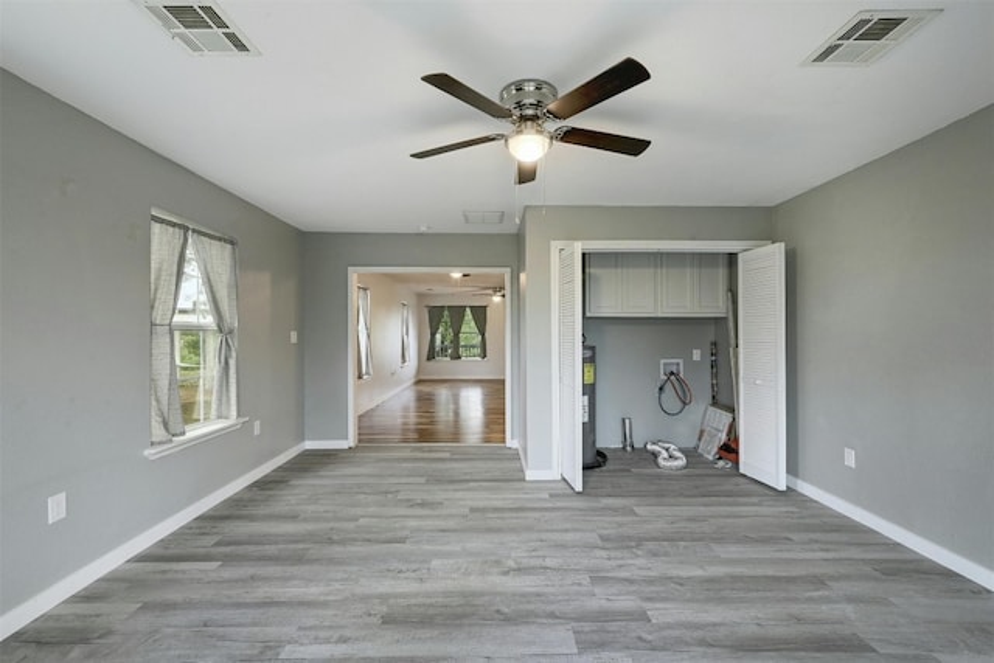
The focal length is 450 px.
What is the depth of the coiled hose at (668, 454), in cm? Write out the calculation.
Edges: (648, 451), (685, 456)
Real size ≈ 36.9 cm
Size in the image = √((685 - 648)² + (456 - 451)²) = 37 px
Depth = focal length × real size / size in the image = 450 × 36.9 / 37 = 448.8 cm
